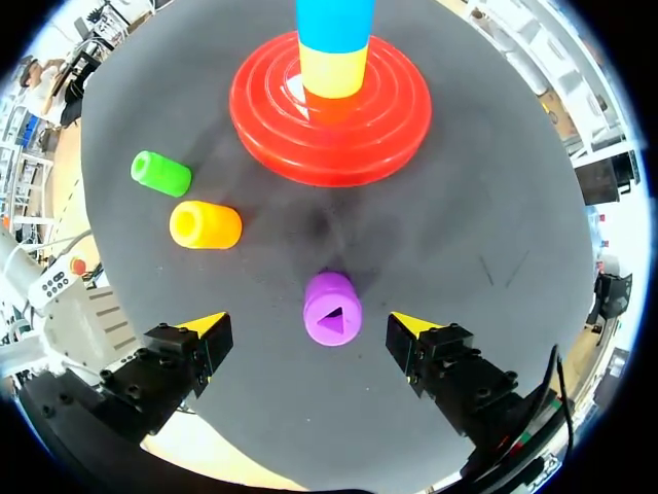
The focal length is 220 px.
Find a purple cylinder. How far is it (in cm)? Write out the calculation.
Location: (333, 308)
Edges: (303, 309), (362, 309)
Size in pixels = 362 - 303 = 59 px
Real size ≈ 2.9 cm
Depth = focal length × real size / size in pixels = 220 × 2.9 / 59 = 10.8 cm
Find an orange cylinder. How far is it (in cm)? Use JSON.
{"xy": [207, 224], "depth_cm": 11.4}
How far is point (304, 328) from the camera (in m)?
0.157
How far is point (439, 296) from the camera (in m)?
0.154
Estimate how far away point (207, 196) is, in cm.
16.1
